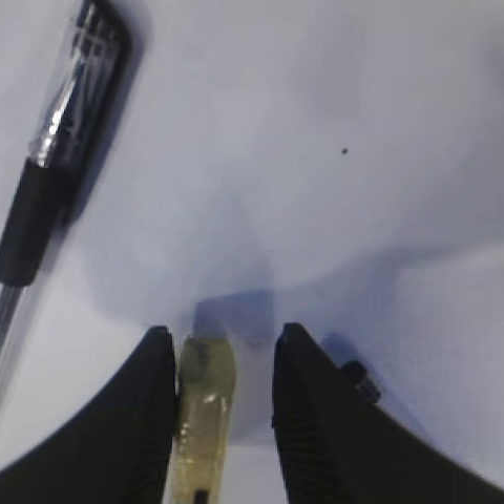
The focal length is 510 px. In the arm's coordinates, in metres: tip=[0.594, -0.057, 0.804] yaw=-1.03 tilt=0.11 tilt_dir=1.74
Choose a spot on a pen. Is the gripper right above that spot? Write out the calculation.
Pen: pixel (96, 51)
Where the gripper would land: (220, 340)
Gap right in the image ≈ -0.027 m
Gap up in the image ≈ 0.063 m
Image right, in the arm's axes = (cos(yaw), sin(yaw)) = (cos(-1.03), sin(-1.03)) = (0.515, -0.857)
Image up, in the arm's axes = (-sin(yaw), cos(yaw)) = (0.857, 0.515)
Move = gap right * image right + gap up * image up = -0.027 * (0.515, -0.857) + 0.063 * (0.857, 0.515) = (0.040, 0.056) m
Target = tip + move = (0.594, -0.057) + (0.040, 0.056) = (0.634, -0.001) m
Length of the move = sqrt(0.040^2 + 0.056^2) = 0.069 m
Lined up (within 0.02 m)? 0.069 >= 0.02, so no
